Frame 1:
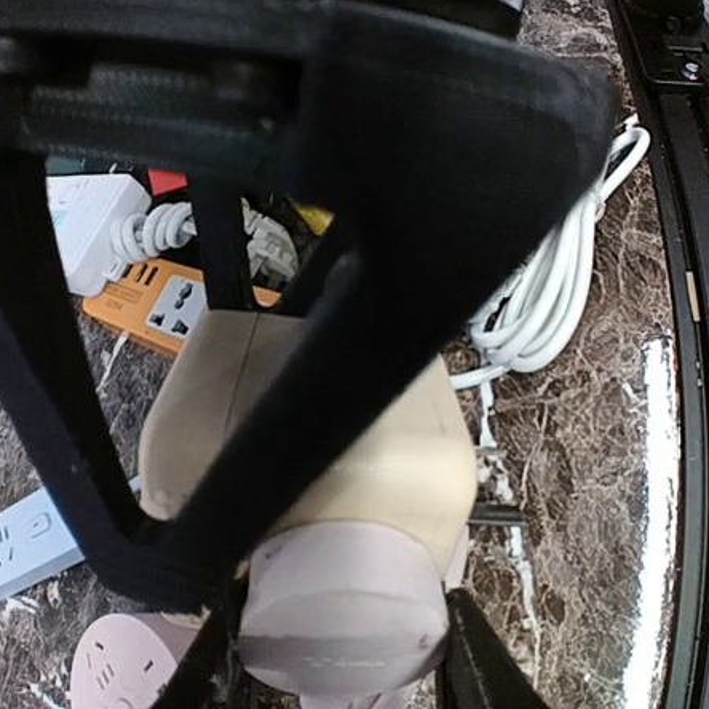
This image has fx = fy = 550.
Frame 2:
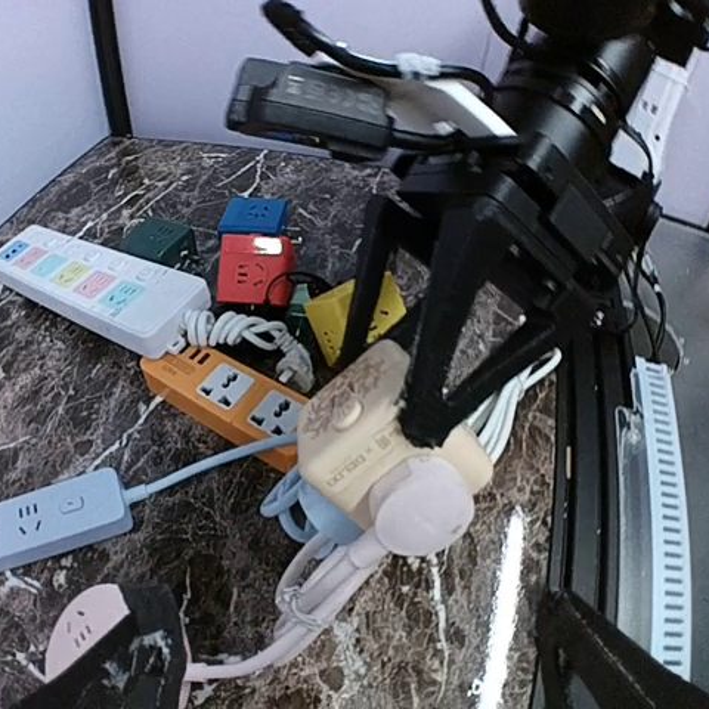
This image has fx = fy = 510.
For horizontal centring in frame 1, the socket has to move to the right.
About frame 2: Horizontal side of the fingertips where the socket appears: left
